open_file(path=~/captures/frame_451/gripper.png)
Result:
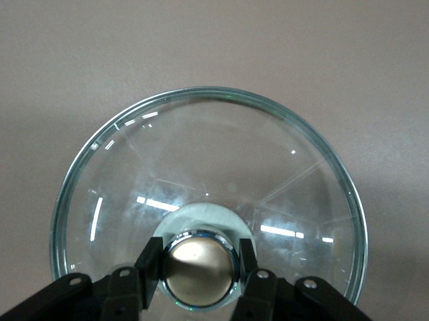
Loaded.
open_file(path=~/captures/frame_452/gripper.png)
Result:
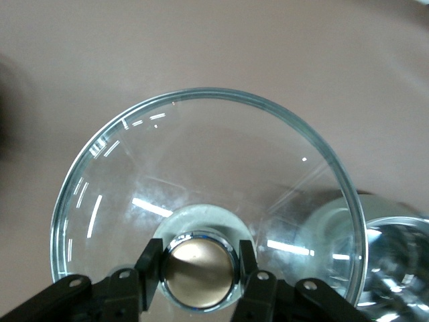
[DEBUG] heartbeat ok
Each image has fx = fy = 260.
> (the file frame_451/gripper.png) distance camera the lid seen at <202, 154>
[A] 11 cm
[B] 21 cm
B
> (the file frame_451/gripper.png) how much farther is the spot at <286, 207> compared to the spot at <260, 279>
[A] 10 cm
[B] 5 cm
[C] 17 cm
A
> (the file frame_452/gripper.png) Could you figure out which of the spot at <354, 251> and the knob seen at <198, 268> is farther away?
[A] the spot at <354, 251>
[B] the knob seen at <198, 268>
A
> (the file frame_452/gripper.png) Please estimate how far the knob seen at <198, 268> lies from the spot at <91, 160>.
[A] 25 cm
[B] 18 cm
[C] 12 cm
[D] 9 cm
C
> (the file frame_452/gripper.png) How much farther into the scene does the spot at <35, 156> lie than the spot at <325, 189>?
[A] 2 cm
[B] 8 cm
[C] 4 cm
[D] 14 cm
B
